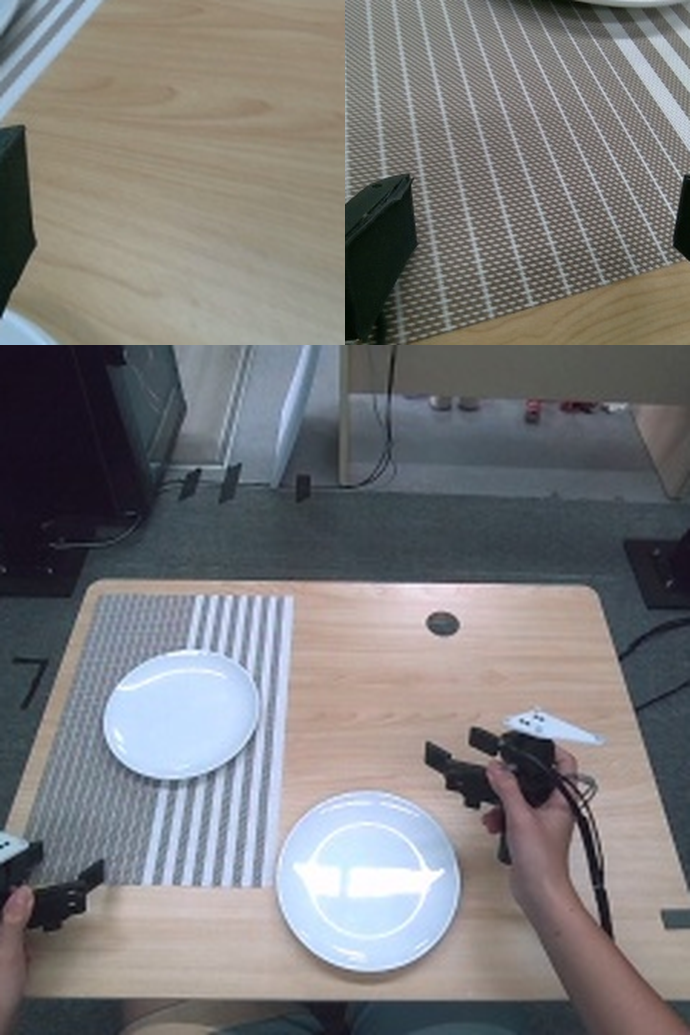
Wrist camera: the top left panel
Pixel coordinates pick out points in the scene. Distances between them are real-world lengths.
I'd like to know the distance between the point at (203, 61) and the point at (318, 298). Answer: about 13.8 centimetres
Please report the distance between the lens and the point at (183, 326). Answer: about 19.1 centimetres
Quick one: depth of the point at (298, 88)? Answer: about 23.9 centimetres
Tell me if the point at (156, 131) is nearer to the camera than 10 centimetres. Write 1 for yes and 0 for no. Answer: 0
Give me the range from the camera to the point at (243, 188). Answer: about 21.7 centimetres
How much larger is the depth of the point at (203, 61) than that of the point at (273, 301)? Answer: about 8.8 centimetres
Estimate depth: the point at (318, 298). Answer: about 18.0 centimetres
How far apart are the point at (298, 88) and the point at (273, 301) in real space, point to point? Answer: about 9.9 centimetres
